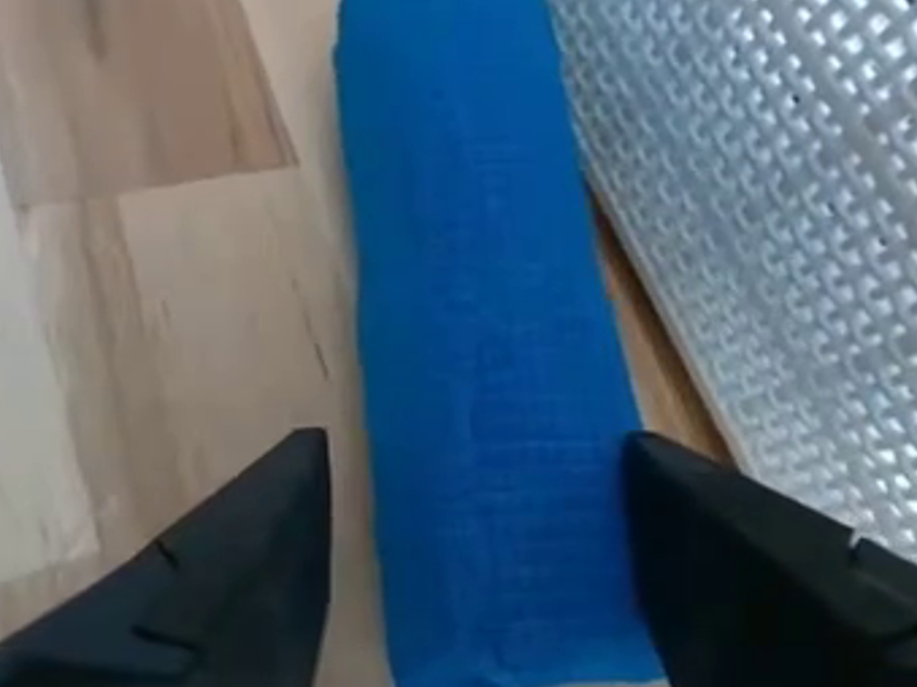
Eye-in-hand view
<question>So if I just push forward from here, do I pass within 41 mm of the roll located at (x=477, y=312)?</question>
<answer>Yes.</answer>
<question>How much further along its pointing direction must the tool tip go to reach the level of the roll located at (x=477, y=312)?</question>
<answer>8 mm.</answer>
